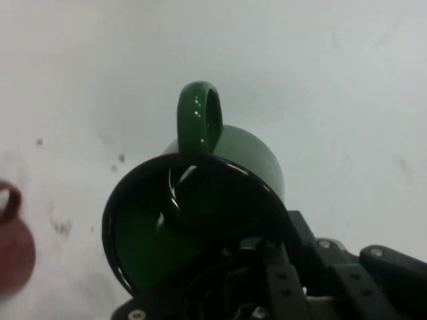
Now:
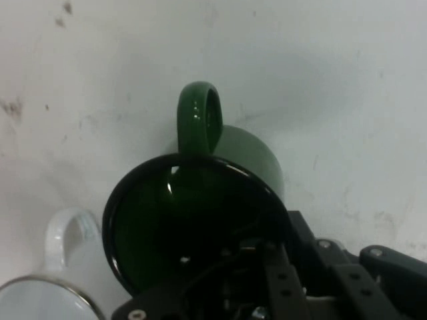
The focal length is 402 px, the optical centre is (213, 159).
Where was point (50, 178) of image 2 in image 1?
[85, 285]
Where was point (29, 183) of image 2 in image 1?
[65, 288]
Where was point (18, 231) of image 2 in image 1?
out of view
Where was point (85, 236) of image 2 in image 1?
out of view
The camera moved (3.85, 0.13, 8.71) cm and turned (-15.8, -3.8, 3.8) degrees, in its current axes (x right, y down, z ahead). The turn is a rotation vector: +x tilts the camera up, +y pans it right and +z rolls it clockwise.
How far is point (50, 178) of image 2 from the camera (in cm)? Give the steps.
Match in image 1: (85, 285)
Lens distortion: small
With the camera's turn undone = (85, 285) rotated by (15.8, 3.8, -3.8) degrees = (124, 176)
Parallax in x = 124 − 50 = 74 px
Pixels from centre = 124 − 213 = -89 px
Depth = (focal length × move right − pixels from centre × move ahead) / parallax = (402 × 3.85 − (-89) × 8.71) / 74 = (1547.7 − (-775.19)) / 74 = 2322.89 / 74 = 31.4 cm
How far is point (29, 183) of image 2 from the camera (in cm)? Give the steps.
Match in image 1: (65, 288)
Lens distortion: small
With the camera's turn undone = (65, 288) rotated by (15.8, 3.8, -3.8) degrees = (106, 179)
Parallax in x = 106 − 29 = 77 px
Pixels from centre = 106 − 213 = -107 px
Depth = (focal length × move right − pixels from centre × move ahead) / parallax = (402 × 3.85 − (-107) × 8.71) / 77 = (1547.7 − (-931.97)) / 77 = 2479.67 / 77 = 32.2 cm
